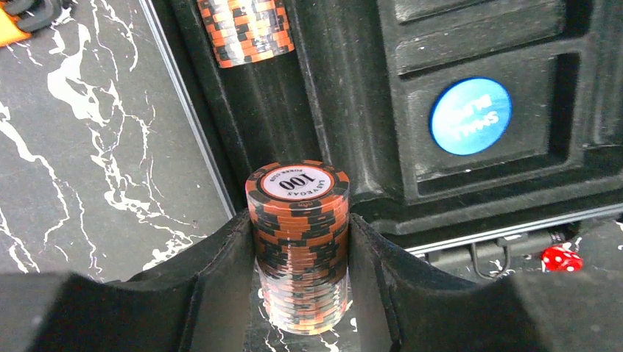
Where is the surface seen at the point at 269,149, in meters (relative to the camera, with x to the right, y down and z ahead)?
(-0.025, -0.016, 0.191)

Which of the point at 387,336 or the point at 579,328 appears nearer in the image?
the point at 579,328

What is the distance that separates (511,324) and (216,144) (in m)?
0.153

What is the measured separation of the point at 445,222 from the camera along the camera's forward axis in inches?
7.56

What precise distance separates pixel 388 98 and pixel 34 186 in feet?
0.808

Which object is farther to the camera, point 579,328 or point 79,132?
point 79,132

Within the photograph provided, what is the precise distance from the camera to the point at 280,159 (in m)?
0.195

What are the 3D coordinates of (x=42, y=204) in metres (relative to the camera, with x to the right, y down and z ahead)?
(-0.195, 0.021, 0.224)

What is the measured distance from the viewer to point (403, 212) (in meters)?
0.201

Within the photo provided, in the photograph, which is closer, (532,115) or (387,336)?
(387,336)

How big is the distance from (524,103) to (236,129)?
176 millimetres

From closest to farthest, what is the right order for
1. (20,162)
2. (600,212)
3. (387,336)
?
(387,336)
(600,212)
(20,162)

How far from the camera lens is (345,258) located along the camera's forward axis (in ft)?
0.423

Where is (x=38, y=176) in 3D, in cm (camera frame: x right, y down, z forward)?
(-18.9, 0.0, 21.4)

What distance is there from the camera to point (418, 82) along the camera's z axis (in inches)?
6.89

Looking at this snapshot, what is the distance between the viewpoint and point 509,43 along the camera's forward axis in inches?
7.16

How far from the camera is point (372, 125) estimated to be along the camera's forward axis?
0.649ft

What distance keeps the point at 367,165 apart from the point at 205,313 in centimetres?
16.0

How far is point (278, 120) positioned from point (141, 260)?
165mm

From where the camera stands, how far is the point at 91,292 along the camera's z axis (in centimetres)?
3.7

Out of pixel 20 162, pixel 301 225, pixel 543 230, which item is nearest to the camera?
pixel 301 225

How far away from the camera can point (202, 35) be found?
0.496 feet

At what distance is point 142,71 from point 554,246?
32.8cm
